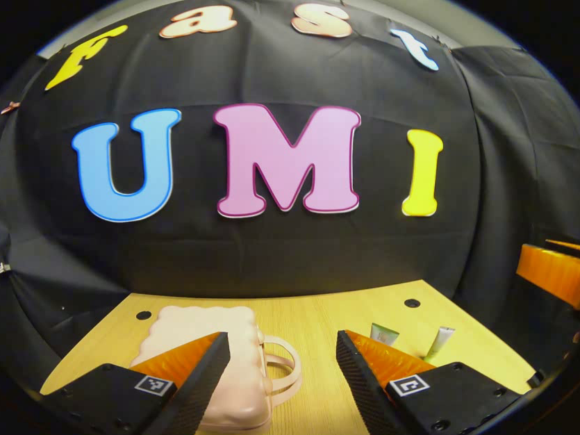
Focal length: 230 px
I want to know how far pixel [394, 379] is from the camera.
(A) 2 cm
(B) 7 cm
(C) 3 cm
B
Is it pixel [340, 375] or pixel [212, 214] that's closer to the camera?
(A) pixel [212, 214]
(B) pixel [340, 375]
B
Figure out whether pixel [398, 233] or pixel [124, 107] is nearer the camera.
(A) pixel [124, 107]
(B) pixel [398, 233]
A
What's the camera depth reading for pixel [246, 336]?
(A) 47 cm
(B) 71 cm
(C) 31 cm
C
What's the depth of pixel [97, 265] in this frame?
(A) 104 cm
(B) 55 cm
B
